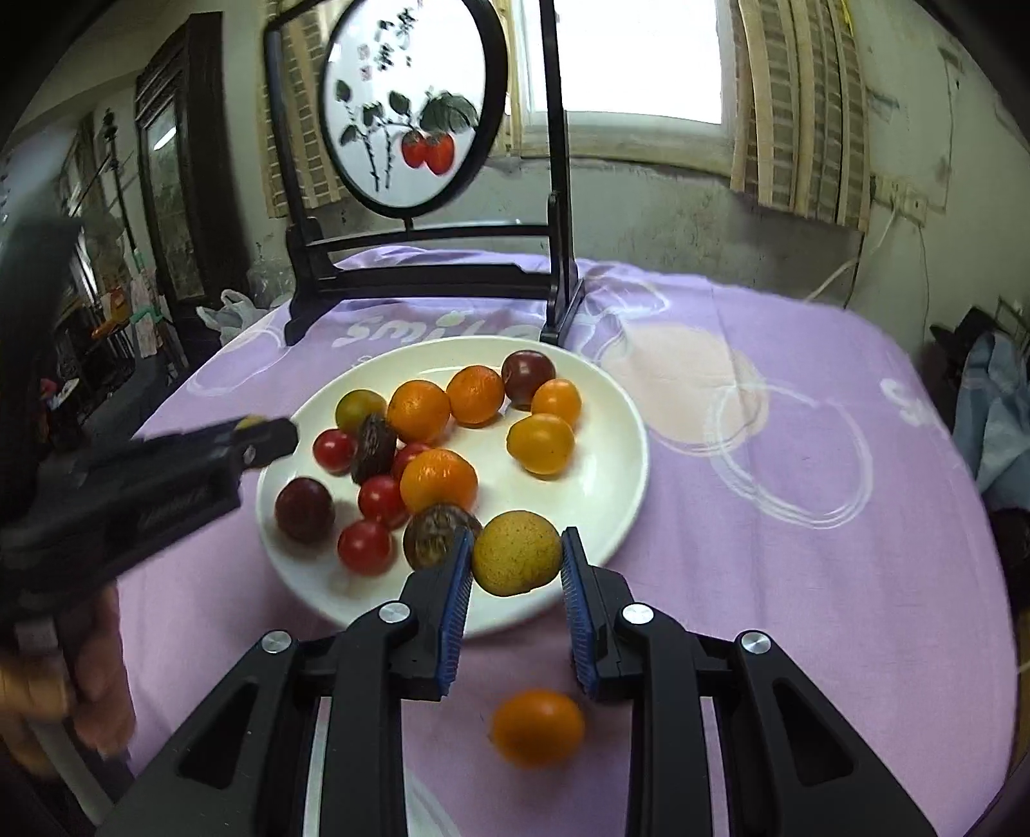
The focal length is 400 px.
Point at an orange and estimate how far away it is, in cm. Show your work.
Pixel: (438, 475)
Edge pixels: (400, 482), (477, 480)
Span in the image = √((477 − 400)² + (482 − 480)²) = 77 px
Physical span ≈ 4.3 cm
Distance = focal length × physical span / span in the image = 400 × 4.3 / 77 = 22.3 cm
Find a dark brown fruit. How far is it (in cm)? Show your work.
Pixel: (527, 370)
Edge pixels: (507, 396), (542, 353)
Span in the image = √((542 − 507)² + (396 − 353)²) = 55 px
Physical span ≈ 4.1 cm
Distance = focal length × physical span / span in the image = 400 × 4.1 / 55 = 29.8 cm
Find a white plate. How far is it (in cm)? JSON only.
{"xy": [599, 495], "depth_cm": 23.1}
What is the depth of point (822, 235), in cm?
65.9
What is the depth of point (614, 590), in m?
0.089
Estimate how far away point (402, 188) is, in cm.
35.1
